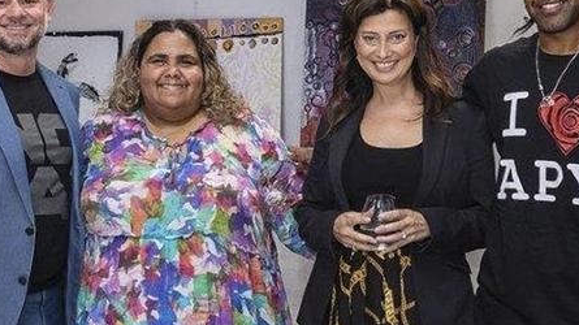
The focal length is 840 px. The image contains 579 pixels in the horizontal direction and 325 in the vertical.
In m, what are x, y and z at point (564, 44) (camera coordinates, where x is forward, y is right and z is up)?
(1.87, 0.62, 0.27)

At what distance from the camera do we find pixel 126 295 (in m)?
2.10

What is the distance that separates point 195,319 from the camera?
2.11 metres

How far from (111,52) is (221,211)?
21.6 ft

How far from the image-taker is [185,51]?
7.25 ft

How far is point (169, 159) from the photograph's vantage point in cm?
217

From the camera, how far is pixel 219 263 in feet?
7.00

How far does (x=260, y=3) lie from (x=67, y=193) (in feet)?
19.8

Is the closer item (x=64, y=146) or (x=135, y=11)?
(x=64, y=146)

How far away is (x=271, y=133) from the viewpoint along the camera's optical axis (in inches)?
91.4

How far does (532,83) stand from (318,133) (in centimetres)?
57

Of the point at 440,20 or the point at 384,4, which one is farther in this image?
the point at 440,20

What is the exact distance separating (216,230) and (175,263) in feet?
0.43

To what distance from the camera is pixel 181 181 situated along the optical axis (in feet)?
7.00

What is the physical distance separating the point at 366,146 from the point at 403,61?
23 centimetres

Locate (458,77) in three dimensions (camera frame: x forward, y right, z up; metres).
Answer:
(7.22, 1.47, 0.74)

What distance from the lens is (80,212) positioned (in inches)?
85.8

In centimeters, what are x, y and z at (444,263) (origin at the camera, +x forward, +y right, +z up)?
(200, 37, -24)

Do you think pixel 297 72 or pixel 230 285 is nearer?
pixel 230 285

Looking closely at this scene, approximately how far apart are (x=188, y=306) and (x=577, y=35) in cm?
113

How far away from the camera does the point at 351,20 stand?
81.8 inches
